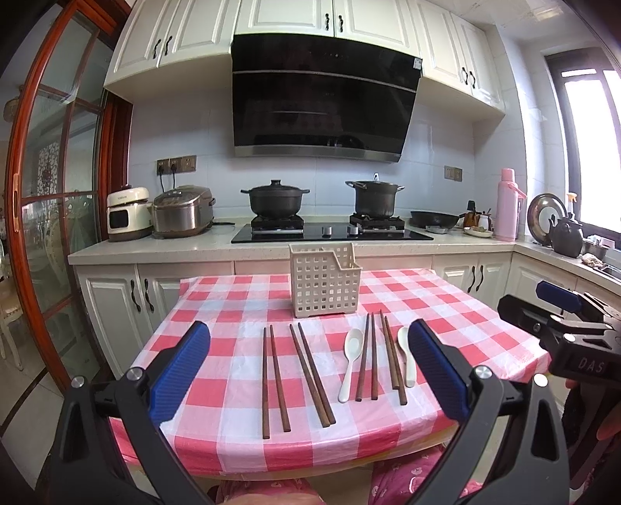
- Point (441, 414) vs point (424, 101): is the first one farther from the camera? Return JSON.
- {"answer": false}
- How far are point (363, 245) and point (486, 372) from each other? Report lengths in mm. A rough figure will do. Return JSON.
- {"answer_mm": 740}
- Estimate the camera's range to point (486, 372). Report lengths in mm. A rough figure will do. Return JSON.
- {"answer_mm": 63}
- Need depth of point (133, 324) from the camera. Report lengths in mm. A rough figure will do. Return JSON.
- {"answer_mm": 763}
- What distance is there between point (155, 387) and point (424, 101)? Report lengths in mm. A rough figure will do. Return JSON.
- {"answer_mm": 1743}
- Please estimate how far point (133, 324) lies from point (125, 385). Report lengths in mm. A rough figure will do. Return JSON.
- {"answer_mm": 996}
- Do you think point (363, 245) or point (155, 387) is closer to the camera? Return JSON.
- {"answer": "point (155, 387)"}
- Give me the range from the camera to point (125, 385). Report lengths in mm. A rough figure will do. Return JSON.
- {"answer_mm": 58}
